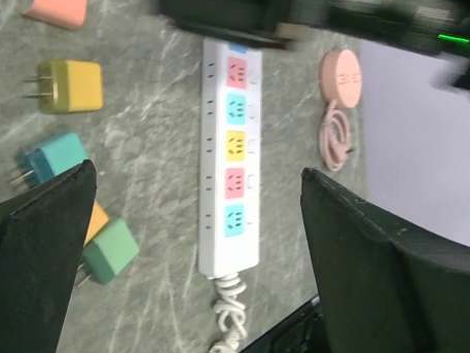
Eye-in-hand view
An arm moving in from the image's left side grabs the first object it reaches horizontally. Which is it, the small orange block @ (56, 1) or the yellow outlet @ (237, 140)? the small orange block
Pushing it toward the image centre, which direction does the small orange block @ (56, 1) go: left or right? right
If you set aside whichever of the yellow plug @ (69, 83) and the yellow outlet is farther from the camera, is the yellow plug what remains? yes
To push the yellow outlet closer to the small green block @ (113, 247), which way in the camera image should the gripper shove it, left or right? left
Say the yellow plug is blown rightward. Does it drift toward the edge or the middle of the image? the middle
